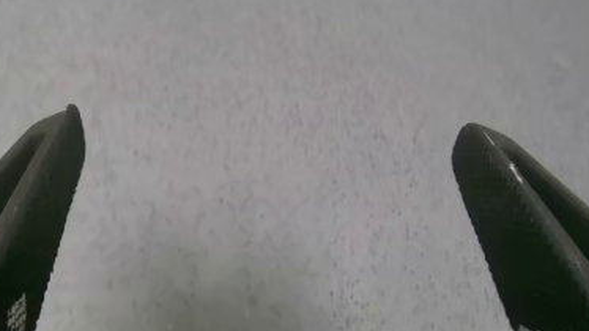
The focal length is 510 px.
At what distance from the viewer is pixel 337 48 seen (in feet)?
1.965

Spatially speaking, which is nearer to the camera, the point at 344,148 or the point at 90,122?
the point at 90,122

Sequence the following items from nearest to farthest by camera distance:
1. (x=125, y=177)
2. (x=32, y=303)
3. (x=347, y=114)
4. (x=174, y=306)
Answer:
(x=32, y=303)
(x=174, y=306)
(x=125, y=177)
(x=347, y=114)

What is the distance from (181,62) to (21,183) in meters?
0.454

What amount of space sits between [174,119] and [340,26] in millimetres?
254

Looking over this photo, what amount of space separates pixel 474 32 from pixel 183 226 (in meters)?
0.470

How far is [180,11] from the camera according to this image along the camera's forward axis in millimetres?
568

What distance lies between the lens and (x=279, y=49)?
572 mm

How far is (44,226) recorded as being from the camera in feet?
0.304

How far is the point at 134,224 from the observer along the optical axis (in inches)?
16.07

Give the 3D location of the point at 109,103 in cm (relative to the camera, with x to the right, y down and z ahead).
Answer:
(-17.7, -5.9, 47.0)

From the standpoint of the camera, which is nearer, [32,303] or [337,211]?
[32,303]

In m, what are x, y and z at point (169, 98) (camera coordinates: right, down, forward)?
(-0.124, -0.066, 0.491)

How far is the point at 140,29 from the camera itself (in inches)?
21.11

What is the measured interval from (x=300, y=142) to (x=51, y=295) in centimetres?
26.2

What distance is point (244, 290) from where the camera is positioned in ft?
1.325

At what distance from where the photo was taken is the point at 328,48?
595 mm

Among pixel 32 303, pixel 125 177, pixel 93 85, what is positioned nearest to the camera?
pixel 32 303

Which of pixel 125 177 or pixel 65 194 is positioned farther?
pixel 125 177

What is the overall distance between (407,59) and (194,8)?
255mm

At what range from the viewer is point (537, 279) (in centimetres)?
9.8

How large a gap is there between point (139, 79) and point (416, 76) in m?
0.313

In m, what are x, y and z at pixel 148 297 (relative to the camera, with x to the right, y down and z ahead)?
(-0.111, 0.100, 0.379)
